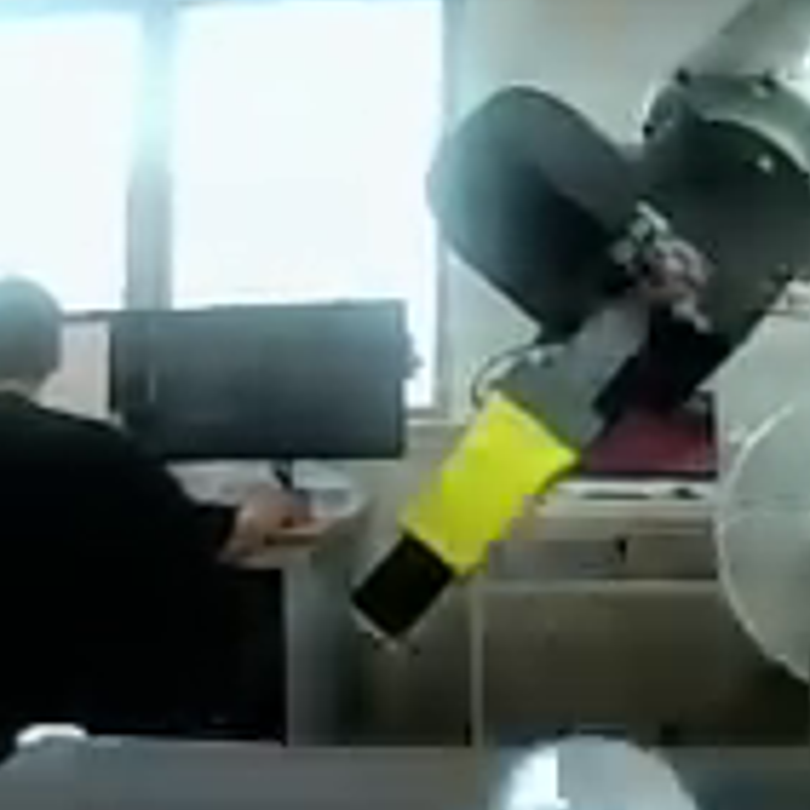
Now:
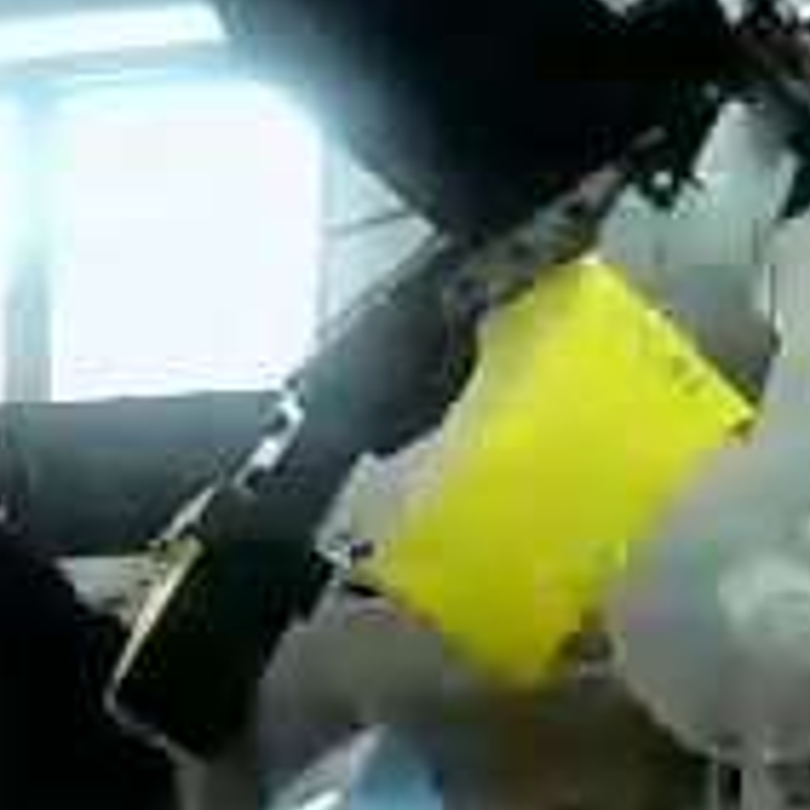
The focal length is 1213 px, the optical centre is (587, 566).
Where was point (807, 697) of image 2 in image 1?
out of view
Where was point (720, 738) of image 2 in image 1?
out of view
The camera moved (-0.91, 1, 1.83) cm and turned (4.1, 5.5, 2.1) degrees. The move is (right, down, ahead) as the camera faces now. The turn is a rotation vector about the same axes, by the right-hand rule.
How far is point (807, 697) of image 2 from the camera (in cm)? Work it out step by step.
In image 1: out of view, so can't triangulate
Depth by eye ≈ 122.8 cm
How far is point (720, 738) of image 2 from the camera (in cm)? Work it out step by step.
In image 1: out of view, so can't triangulate
Depth by eye ≈ 122.9 cm
